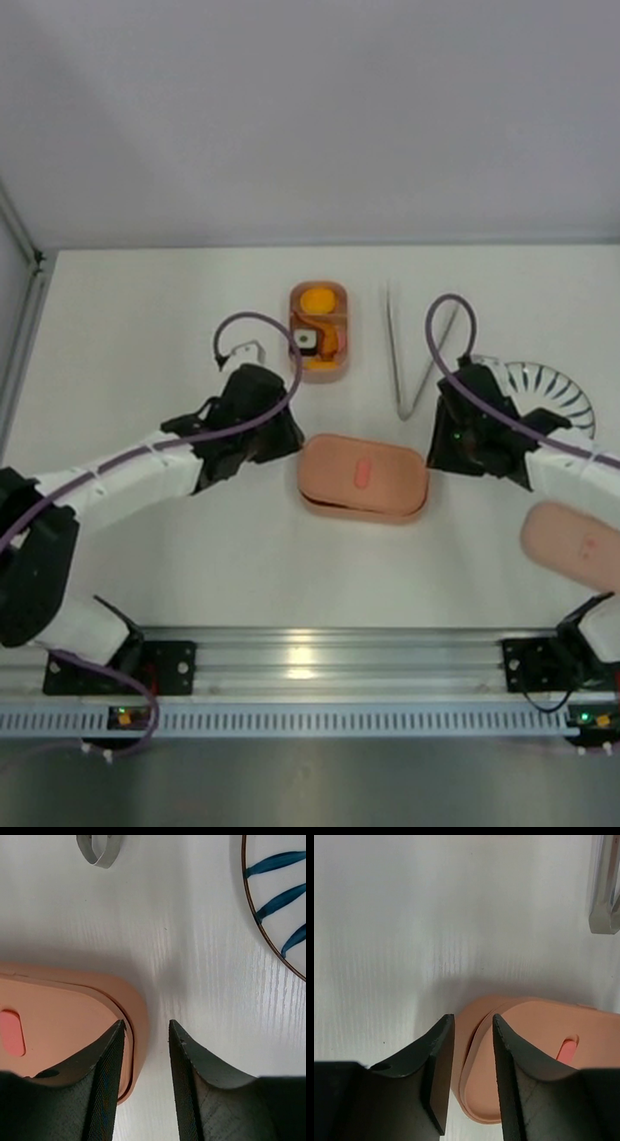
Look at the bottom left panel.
1. how far do the fingers have to go forward to get to the lunch box near [62, 1006]
(Unit: metres)
0.019 m.
2. lateral offset of the lunch box near [62, 1006] from the gripper fingers (metres)?
Left 0.056 m.
3. Relative to the gripper, how far over to the left or right is the plate near [305, 910] (metres)?
Right 0.100 m.
